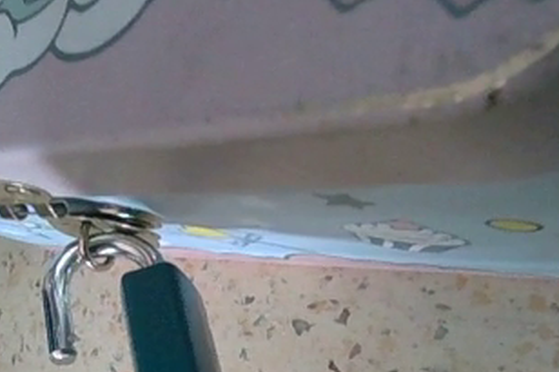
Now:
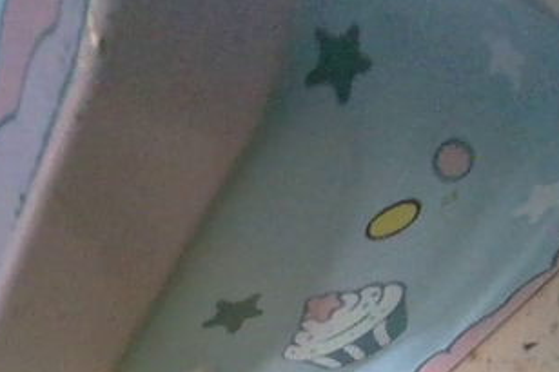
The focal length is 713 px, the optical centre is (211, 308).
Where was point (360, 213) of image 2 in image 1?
moved
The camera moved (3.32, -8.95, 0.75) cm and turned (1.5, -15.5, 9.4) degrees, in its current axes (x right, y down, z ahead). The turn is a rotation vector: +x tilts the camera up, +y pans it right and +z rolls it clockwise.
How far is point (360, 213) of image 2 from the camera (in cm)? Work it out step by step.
Same point in image 1: it moved, so can't triangulate
Depth by eye ≈ 7.1 cm
